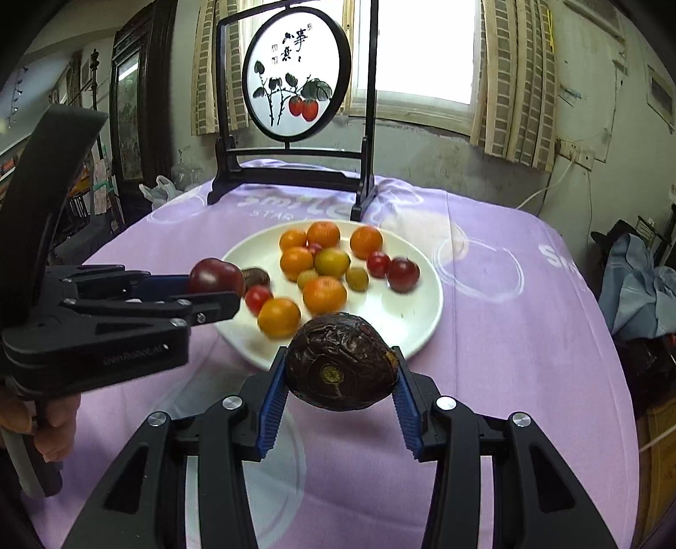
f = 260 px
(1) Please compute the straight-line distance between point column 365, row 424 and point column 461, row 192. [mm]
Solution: 1070 mm
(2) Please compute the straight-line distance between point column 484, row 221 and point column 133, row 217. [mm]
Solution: 2055 mm
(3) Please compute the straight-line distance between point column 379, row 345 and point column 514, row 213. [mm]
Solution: 576 mm
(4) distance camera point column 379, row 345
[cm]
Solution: 9.9 cm
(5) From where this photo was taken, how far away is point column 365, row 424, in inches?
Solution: 7.3 in
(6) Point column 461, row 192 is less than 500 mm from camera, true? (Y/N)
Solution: N
